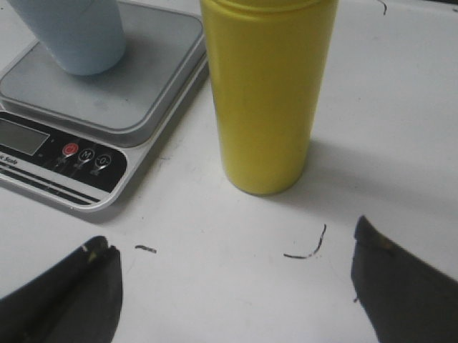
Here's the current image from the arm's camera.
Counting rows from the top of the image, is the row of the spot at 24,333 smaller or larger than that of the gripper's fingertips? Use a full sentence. The row number is larger for the spot at 24,333.
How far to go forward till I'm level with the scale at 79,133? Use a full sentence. The remaining forward travel before the fingers are even with the scale is 17 cm.
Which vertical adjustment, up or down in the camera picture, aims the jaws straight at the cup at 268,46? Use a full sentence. As shown by the wrist cam, the gripper reaches the cup at 268,46 in aim by moving up.
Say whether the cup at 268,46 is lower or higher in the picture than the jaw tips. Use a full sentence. The cup at 268,46 is higher in the picture.
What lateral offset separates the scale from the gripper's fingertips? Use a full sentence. The left/right gap between the gripper fingers and the scale measures 12 cm left.
